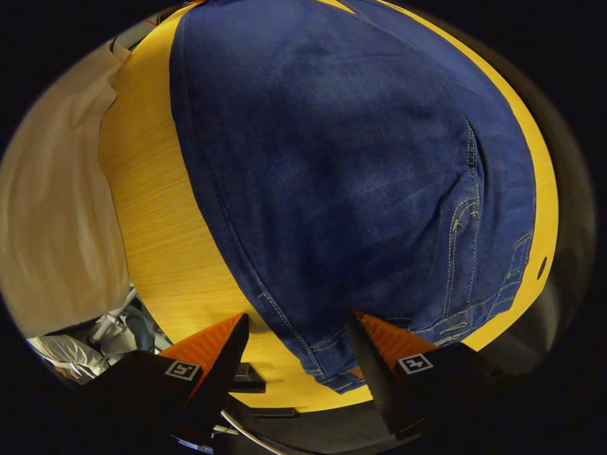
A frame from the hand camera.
Which sits closer to the camera, the spot at pixel (150,169) or the waistband near (331,373), in this frame? Answer: The spot at pixel (150,169)
How far into the scene is the spot at pixel (414,239), counting from the camera? Answer: 0.128m
Is the spot at pixel (222,270) more distant from the camera than 0.3m? Write 1 for yes and 0 for no. Answer: 0
In this picture, how far from the camera is the spot at pixel (155,307)? Answer: 0.133m
Find out if the spot at pixel (344,270) is farther than 0.3m from the camera
Write 1 for yes and 0 for no. Answer: 0
How far away from the viewer does the spot at pixel (135,252) sit? Answer: 0.122m
what depth is the spot at pixel (219,248) at Answer: 0.120m
